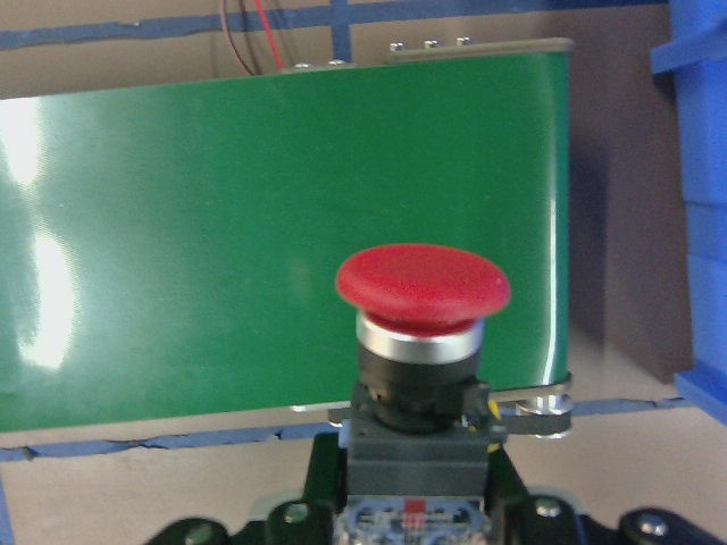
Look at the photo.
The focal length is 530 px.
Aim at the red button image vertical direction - Up.
